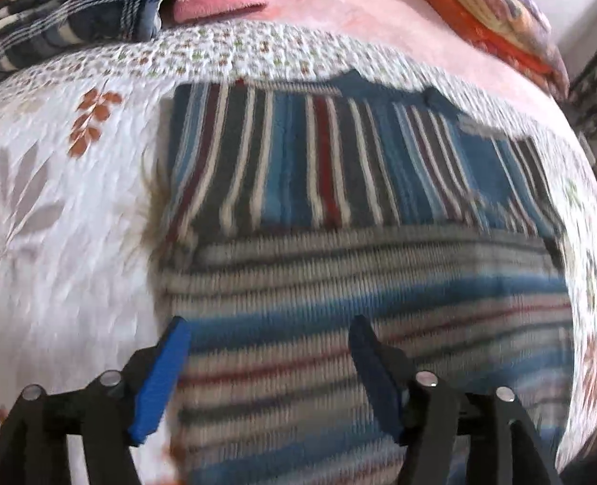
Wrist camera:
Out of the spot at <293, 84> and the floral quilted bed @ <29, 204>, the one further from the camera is the spot at <293, 84>.
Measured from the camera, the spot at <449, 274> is 9.7 inches away.
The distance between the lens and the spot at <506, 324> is 9.8 inches.
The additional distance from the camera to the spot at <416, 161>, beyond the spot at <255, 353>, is 3.0 inches.
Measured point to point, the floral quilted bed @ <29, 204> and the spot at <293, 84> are 11.8 inches apart.
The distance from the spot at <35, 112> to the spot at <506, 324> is 23.3 inches.
